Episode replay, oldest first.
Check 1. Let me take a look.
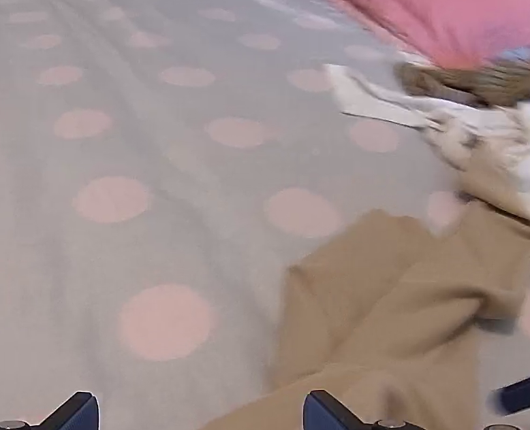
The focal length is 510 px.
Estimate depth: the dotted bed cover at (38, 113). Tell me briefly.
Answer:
The dotted bed cover at (38, 113) sits about 56.9 cm away.
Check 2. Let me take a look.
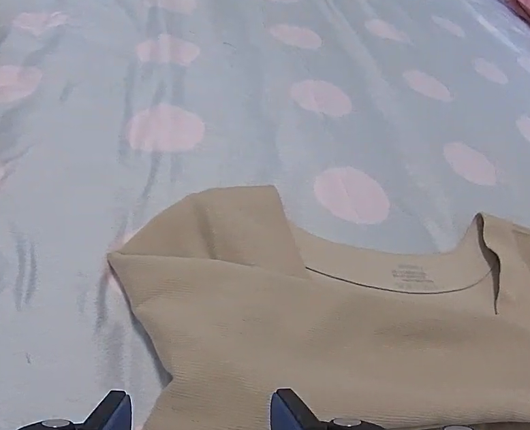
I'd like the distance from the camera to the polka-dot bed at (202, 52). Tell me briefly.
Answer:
Estimated at 55.9 cm.
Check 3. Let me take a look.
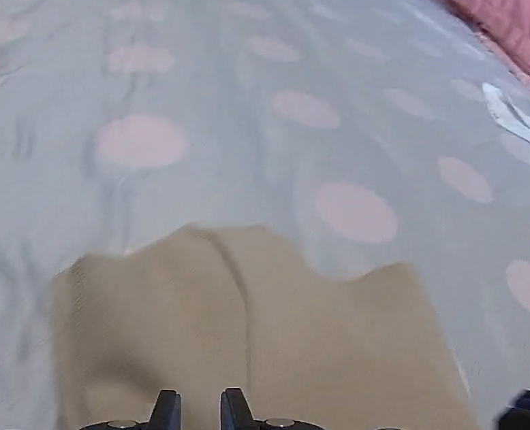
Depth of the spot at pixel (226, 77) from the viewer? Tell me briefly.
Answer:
It's 51.2 cm away.
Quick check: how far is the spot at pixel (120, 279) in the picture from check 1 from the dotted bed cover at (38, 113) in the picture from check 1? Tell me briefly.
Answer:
That's roughly 29.8 cm.
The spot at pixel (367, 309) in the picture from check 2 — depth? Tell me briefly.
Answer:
Somewhere near 34.0 cm.
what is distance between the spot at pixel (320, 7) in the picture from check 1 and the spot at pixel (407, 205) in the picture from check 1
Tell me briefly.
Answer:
Around 65.8 cm.
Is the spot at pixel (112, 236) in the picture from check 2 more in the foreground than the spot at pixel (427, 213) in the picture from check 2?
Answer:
yes
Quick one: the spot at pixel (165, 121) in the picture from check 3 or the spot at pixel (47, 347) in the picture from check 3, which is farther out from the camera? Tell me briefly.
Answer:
Farther: the spot at pixel (165, 121) in the picture from check 3
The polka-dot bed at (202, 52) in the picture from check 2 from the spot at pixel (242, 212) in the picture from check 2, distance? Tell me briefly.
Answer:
I get 27.1 cm.
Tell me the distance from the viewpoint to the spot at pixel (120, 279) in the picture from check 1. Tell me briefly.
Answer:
The camera is 39.1 cm from the spot at pixel (120, 279) in the picture from check 1.
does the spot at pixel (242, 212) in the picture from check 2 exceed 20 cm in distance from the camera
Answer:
yes
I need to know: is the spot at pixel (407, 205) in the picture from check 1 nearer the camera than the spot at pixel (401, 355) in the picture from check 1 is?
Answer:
no
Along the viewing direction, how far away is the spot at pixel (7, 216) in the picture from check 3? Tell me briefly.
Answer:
Maybe 29.1 cm.
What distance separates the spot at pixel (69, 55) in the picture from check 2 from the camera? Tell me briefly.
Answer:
50.9 cm or so.
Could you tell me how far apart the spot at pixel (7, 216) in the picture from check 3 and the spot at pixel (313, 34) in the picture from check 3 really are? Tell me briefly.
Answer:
Somewhere around 54.1 cm.
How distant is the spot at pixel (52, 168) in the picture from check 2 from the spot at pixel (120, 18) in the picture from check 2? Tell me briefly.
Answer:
My estimate is 29.4 cm.
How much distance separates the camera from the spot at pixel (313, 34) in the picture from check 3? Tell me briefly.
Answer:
I'd say 70.5 cm.
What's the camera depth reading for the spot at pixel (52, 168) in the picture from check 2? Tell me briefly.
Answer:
Maybe 38.5 cm.
